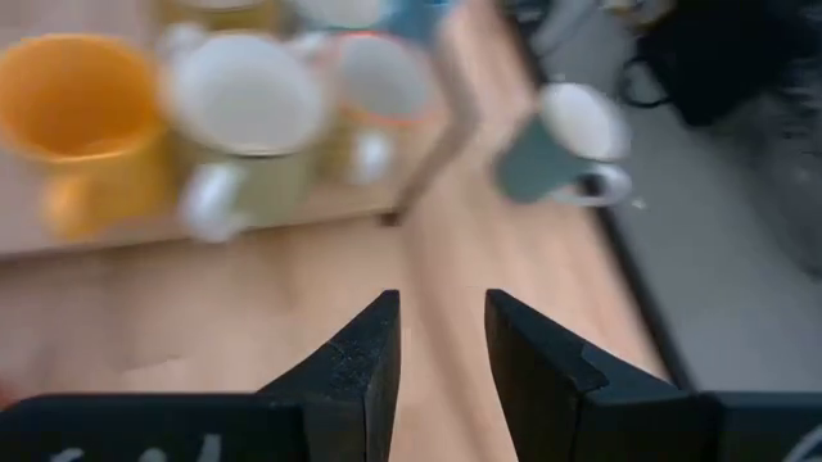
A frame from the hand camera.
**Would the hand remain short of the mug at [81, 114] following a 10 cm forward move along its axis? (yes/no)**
Yes.

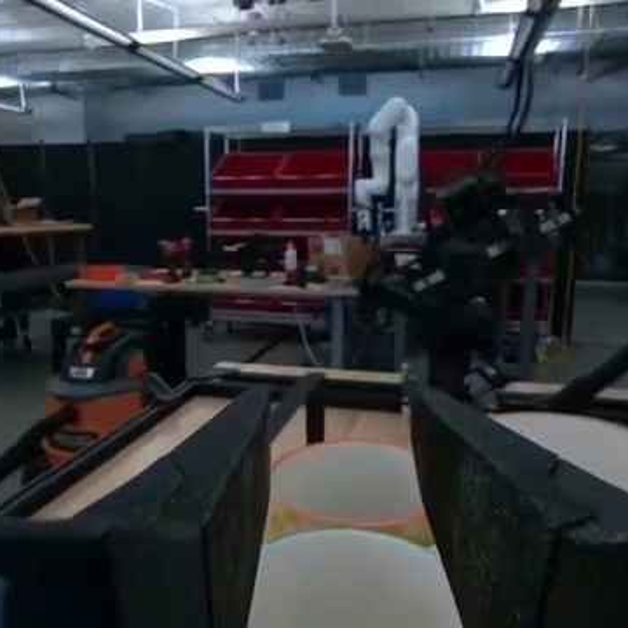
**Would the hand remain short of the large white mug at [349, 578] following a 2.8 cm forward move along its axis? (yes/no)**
Yes.

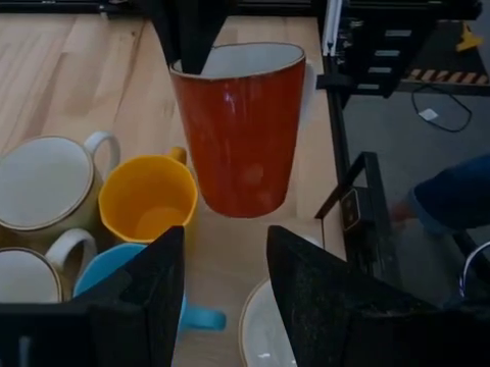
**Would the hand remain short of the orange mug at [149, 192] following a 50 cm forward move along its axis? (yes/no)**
No.

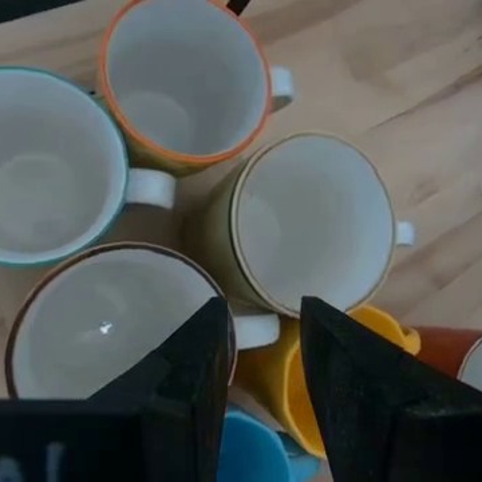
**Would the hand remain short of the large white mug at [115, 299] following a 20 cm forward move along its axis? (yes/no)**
No.

